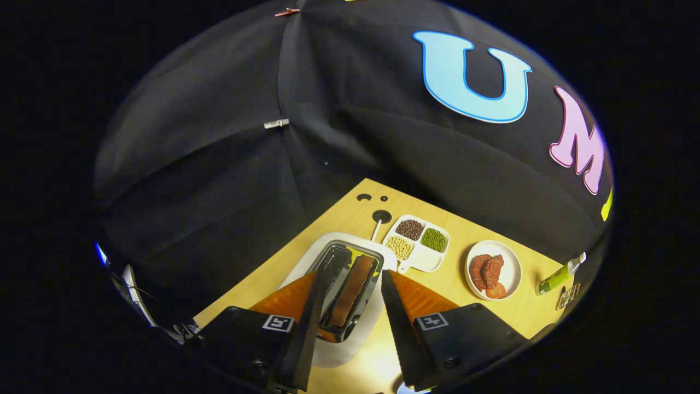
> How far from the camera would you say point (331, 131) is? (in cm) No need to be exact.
I'd estimate 61 cm.
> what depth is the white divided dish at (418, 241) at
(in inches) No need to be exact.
It's 16 in away.
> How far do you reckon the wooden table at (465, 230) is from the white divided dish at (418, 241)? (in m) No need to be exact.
Just about 0.18 m.
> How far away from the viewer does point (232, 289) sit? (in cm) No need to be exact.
About 29 cm from the camera.
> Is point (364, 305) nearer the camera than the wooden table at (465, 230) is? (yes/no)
Yes.
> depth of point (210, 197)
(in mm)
About 500 mm from the camera.
